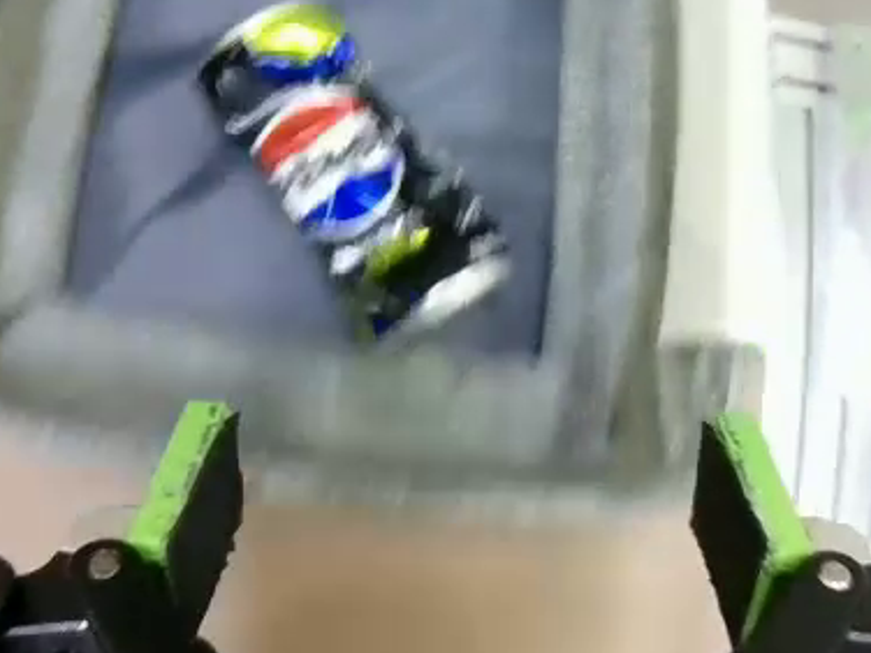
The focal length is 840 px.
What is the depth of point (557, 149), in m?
0.296
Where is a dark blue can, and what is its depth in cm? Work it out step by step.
Position in the image: (346, 165)
Opposite edges: (250, 14), (453, 316)
Size in pixels = √((453 − 250)² + (316 − 14)²) = 364 px
Physical size ≈ 10.8 cm
Depth = focal length × physical size / size in pixels = 840 × 10.8 / 364 = 24.9 cm
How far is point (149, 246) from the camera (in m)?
0.273
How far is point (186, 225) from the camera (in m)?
0.276
